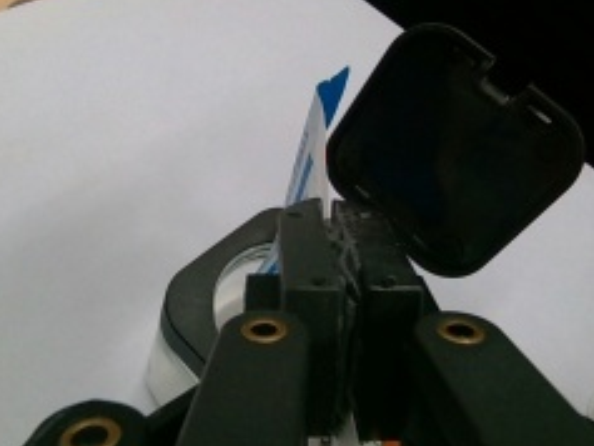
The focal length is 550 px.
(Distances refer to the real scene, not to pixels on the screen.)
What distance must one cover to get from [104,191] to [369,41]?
0.856 feet

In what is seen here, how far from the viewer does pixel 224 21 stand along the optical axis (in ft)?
1.328

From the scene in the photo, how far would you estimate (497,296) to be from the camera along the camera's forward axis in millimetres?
332

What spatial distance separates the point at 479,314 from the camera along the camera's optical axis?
1.052 feet

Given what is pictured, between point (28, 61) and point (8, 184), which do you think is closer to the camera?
point (8, 184)

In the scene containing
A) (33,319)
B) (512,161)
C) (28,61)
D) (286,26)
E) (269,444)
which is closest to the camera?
(269,444)

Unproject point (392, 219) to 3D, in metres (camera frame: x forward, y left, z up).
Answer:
(0.209, -0.036, 0.001)

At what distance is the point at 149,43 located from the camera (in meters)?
0.366

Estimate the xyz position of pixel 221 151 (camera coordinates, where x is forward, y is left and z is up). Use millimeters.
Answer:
(331, 46, 43)

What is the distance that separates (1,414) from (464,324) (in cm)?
20.7

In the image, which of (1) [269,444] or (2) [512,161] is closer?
(1) [269,444]

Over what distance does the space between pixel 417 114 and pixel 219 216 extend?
0.473ft

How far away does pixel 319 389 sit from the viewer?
8.5cm

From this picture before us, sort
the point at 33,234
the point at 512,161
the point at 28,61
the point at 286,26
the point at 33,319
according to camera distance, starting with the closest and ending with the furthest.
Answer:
the point at 512,161, the point at 33,319, the point at 33,234, the point at 28,61, the point at 286,26

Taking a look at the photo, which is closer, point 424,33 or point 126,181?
point 424,33

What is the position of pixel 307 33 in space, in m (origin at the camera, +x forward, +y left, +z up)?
(0.426, -0.007, 0.147)

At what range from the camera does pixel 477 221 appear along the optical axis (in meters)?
0.192

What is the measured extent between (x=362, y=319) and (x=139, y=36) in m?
0.336

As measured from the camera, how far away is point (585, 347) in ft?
1.087

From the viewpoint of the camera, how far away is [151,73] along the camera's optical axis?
350 mm

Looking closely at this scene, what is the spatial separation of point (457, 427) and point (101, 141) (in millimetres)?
284

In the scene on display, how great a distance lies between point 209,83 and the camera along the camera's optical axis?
0.362m
